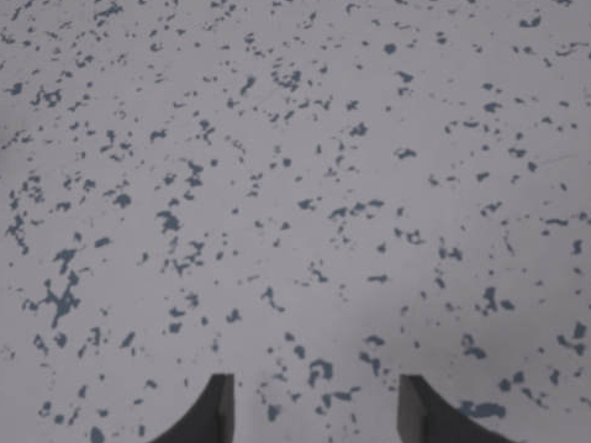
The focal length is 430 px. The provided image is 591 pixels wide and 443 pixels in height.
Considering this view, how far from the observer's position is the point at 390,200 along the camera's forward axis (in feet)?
0.57

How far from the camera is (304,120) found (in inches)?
7.65

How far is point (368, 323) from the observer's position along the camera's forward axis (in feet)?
0.51

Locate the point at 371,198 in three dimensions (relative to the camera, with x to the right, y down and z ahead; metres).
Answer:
(0.031, -0.009, 0.175)

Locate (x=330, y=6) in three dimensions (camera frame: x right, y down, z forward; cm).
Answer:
(1.8, -10.9, 21.9)

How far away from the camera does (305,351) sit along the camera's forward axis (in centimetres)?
15.5

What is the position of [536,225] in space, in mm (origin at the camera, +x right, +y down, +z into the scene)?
(89, 1, 162)

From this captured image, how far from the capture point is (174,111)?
20.7cm

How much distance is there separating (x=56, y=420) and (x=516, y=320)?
0.564 ft

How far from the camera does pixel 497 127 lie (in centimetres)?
17.9

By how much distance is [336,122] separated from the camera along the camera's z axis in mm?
191

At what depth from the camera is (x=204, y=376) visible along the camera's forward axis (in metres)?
0.16

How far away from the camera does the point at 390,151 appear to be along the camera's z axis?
182 mm
